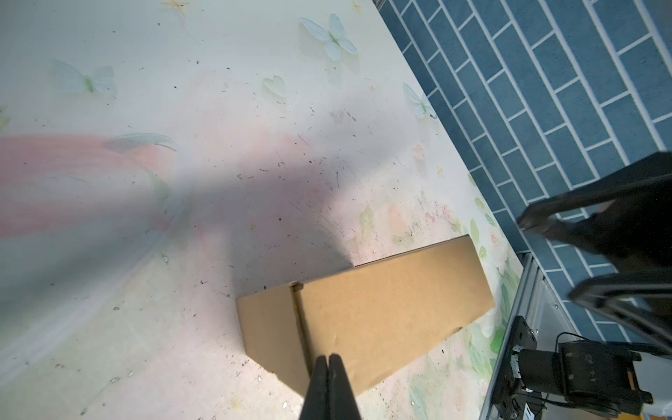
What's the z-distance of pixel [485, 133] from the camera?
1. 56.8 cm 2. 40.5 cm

1.

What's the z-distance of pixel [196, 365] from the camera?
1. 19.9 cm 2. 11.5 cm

1.

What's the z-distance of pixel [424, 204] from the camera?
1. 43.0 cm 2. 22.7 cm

1.

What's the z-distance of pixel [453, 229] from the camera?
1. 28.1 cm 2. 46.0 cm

2.

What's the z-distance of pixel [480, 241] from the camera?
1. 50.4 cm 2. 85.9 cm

1.

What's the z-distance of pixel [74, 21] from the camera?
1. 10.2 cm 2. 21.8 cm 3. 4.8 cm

2.

